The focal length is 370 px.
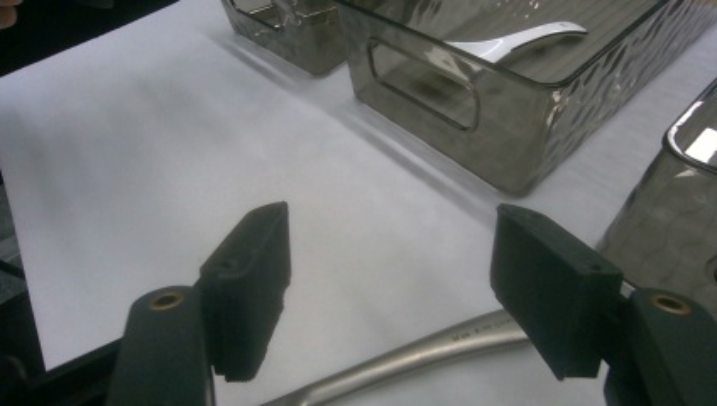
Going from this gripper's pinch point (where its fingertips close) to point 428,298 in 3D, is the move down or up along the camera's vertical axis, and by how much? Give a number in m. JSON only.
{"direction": "down", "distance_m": 0.040}

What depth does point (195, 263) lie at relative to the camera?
0.214 meters

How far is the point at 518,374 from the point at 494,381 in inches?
0.41

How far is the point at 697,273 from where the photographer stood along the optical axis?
0.137 meters

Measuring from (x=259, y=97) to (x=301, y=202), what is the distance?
12.4 centimetres

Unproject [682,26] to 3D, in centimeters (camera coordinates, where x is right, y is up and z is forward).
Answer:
(19.1, 10.4, 21.6)

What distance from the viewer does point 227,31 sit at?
1.252 feet

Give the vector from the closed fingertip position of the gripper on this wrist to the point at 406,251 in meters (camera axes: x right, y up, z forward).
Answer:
(0.017, -0.019, 0.086)

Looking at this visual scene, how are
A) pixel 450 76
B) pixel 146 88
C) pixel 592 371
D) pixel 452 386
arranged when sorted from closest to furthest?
1. pixel 592 371
2. pixel 452 386
3. pixel 450 76
4. pixel 146 88

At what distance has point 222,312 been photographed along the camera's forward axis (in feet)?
0.219

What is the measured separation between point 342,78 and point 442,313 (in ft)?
0.679

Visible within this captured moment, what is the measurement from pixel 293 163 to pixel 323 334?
0.394ft

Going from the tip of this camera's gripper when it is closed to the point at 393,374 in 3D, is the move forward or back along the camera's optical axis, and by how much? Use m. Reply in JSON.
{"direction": "forward", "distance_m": 0.047}

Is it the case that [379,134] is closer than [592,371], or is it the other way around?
[592,371]

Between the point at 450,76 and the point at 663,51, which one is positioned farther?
the point at 663,51

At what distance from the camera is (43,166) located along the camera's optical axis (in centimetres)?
29.1

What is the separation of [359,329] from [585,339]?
12.0 centimetres

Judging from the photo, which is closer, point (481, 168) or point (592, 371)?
point (592, 371)

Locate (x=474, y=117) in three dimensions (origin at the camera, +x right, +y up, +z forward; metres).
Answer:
(0.060, 0.044, 0.188)

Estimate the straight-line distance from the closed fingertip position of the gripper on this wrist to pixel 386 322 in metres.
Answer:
0.082

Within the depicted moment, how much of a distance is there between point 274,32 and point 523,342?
0.948ft

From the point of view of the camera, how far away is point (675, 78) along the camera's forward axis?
0.245 meters

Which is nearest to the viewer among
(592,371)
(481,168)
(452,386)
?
(592,371)

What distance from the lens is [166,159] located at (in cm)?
27.4

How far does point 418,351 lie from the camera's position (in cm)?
16.5

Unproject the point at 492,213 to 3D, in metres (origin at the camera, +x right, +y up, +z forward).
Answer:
(0.075, -0.006, 0.204)

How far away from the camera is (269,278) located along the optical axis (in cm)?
8.2
